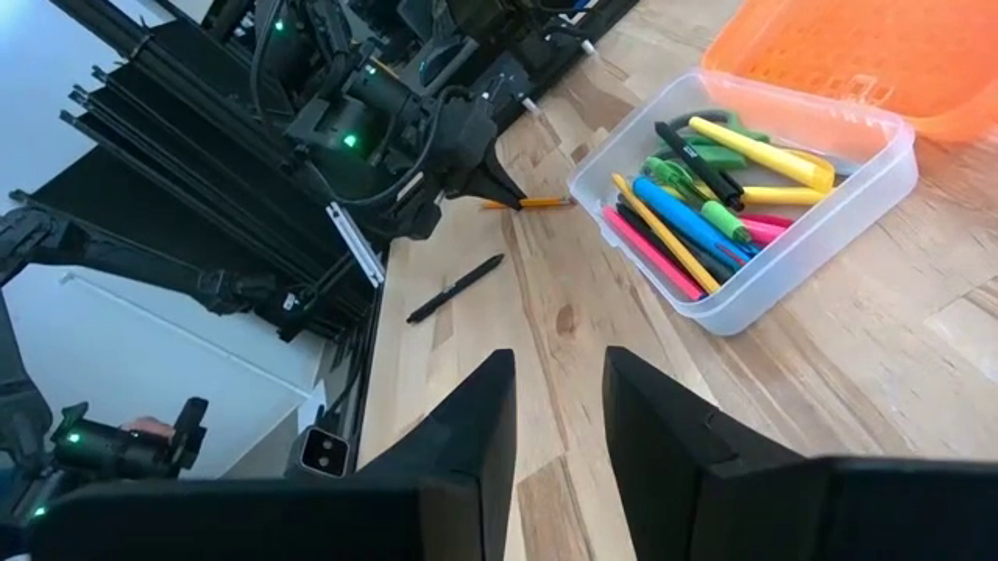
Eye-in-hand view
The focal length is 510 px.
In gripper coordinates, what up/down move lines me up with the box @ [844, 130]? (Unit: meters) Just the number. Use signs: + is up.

0.038

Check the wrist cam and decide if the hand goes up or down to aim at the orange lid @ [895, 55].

up

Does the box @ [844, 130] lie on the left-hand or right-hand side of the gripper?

right

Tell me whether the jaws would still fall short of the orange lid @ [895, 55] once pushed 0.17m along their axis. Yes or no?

Yes

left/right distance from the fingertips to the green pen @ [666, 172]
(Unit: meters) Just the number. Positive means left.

-0.098

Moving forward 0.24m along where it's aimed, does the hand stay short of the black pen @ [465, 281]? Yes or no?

Yes

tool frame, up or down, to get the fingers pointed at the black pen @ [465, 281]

down

